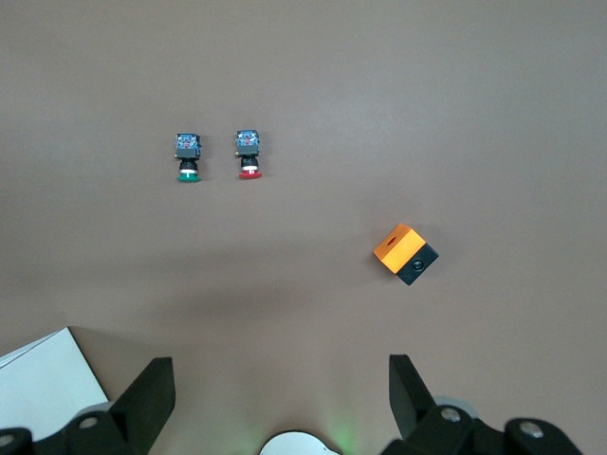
I need to know which is nearer the camera, the surface at (451, 413) or the surface at (410, 31). Answer in a sentence. Answer: Between the surface at (451, 413) and the surface at (410, 31), the one more in the foreground is the surface at (451, 413).
Next, the distance between the surface at (148, 190) and the surface at (28, 145). Answer in a sentence. Answer: The segment joining the surface at (148, 190) and the surface at (28, 145) has a length of 22.0 cm.
What's the distance to the surface at (148, 190) from the camera position? Answer in a sentence. Answer: The z-distance from the camera to the surface at (148, 190) is 65.0 cm.
How far back from the lens is the surface at (28, 145)? Answer in a sentence. Answer: Looking through the camera, the surface at (28, 145) is about 63.7 cm away.
